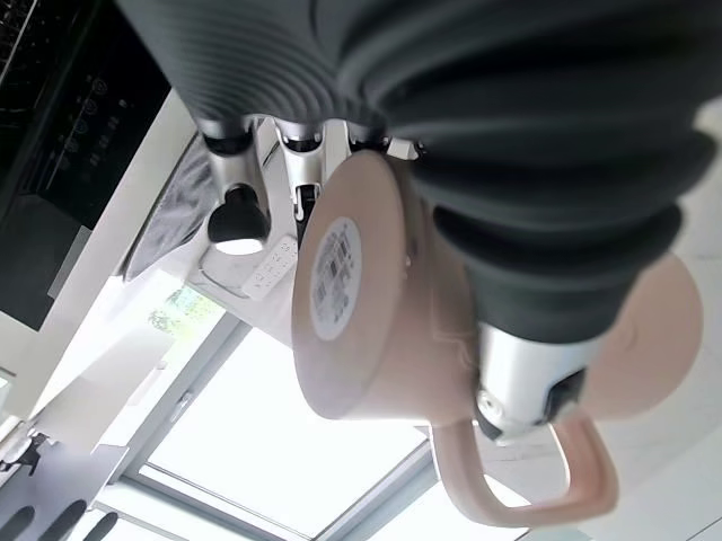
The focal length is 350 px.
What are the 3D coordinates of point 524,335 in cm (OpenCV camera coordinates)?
(2.8, 0.7, 6.1)

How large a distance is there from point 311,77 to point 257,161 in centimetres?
6.5

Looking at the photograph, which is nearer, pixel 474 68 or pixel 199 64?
pixel 474 68

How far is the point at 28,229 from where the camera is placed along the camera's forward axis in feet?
1.363

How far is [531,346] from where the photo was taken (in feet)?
0.203

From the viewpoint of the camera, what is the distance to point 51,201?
0.403 meters

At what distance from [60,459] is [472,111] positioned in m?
1.268

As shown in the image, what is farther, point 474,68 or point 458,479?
point 458,479

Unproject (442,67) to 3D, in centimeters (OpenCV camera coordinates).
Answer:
(1.0, -2.9, 4.5)

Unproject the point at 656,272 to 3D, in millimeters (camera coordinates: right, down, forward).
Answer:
(85, -6, 101)

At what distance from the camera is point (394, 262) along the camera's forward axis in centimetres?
7.5

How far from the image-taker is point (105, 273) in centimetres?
41.1

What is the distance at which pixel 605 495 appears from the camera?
106 mm

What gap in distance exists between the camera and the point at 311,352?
0.108m

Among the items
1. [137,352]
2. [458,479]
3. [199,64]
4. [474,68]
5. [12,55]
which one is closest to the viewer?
[474,68]

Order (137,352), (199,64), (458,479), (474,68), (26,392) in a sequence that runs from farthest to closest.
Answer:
(137,352) → (26,392) → (458,479) → (199,64) → (474,68)

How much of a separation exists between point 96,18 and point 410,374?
472 millimetres

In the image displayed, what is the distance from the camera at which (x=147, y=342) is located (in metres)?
0.884

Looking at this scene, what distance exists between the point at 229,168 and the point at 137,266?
429mm

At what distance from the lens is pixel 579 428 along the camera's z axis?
0.368ft

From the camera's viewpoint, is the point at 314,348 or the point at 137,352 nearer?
the point at 314,348

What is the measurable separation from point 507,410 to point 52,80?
51.2 centimetres
